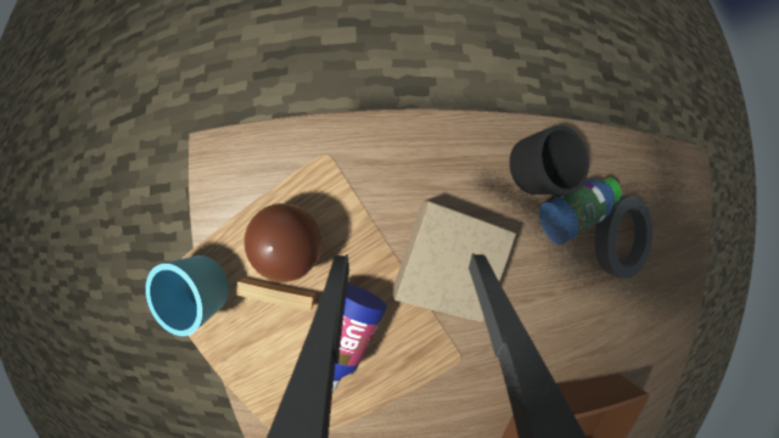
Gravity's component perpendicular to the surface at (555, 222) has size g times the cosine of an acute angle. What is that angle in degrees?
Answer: 90
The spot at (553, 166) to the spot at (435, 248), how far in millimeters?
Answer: 171
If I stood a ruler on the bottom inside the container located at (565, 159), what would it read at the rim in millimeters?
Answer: 53
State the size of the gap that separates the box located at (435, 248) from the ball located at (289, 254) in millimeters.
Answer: 73
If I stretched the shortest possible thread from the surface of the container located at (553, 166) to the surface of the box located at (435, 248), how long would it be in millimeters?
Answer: 49
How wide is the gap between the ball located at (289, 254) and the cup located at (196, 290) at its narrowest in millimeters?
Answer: 50
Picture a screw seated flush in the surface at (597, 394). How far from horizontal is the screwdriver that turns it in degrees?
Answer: 0
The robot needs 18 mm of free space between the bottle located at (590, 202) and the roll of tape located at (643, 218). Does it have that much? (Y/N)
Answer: N
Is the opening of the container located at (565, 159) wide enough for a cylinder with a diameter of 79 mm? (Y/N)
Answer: N
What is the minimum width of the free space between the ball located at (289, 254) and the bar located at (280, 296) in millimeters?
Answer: 19
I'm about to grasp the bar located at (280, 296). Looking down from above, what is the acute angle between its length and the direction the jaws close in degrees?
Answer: 10
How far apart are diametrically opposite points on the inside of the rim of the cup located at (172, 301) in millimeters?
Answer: 58
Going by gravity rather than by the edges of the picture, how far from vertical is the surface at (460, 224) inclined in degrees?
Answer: 90
